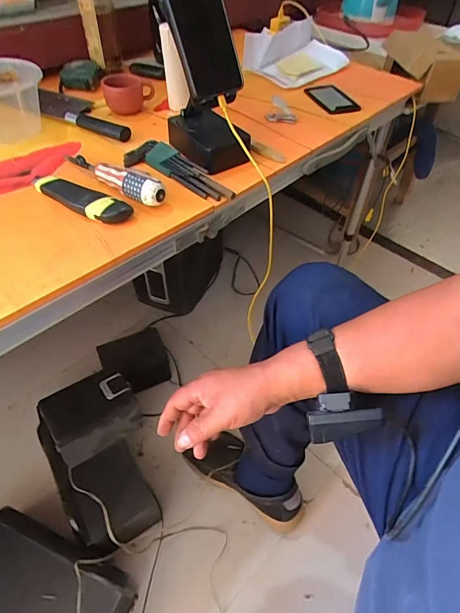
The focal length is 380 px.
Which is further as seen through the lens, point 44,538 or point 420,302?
point 44,538

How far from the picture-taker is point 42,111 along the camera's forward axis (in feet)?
2.055

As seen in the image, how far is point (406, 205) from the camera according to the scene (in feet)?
4.466

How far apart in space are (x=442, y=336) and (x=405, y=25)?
3.012ft

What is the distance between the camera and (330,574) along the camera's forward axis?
2.196 feet

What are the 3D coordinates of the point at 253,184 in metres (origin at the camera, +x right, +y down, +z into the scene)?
(0.032, -0.171, 0.532)

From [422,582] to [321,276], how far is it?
1.014 ft

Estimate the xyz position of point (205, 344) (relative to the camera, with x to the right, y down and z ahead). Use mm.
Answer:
(-69, 107, 1065)

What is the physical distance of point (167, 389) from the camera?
90.0 cm

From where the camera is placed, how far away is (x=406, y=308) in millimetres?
354

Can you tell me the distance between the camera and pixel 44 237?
440 millimetres

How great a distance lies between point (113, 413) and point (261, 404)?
13.83 inches

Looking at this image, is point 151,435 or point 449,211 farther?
point 449,211

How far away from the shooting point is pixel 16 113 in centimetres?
59.0

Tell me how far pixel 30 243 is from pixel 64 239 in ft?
0.124

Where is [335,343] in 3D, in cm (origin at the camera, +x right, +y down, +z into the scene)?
(10.3, 3.6, 37.2)

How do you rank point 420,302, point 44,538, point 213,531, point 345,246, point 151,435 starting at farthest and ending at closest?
1. point 345,246
2. point 151,435
3. point 213,531
4. point 44,538
5. point 420,302

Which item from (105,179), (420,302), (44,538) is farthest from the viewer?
(44,538)

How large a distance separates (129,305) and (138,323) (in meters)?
0.054

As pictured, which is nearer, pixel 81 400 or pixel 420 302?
pixel 420 302

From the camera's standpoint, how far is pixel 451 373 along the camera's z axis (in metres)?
0.346

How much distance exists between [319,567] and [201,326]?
60.6 cm

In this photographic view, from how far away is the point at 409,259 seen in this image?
3.959ft
